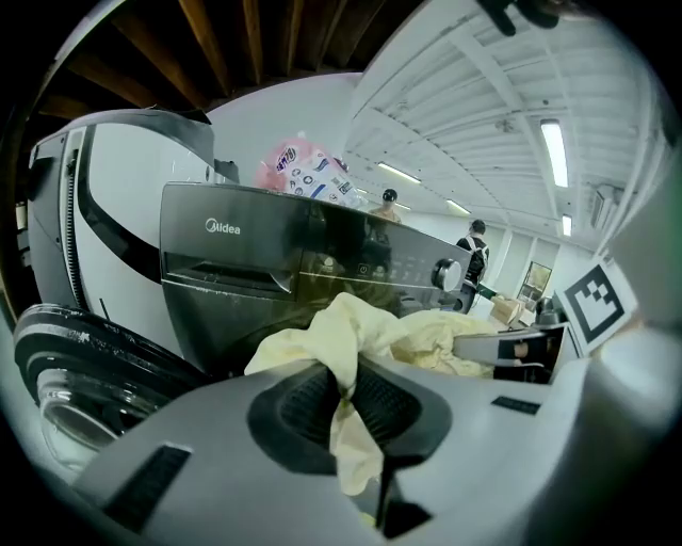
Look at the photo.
distance camera to the pink packet = 325 mm.
